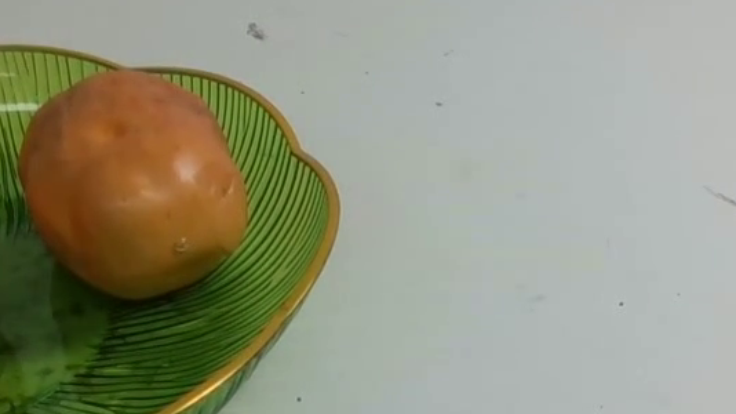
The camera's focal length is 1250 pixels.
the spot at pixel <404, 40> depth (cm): 58.2
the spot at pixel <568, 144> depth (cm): 49.5
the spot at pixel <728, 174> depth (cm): 47.3
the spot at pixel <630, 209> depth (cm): 45.3
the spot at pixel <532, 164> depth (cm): 48.3
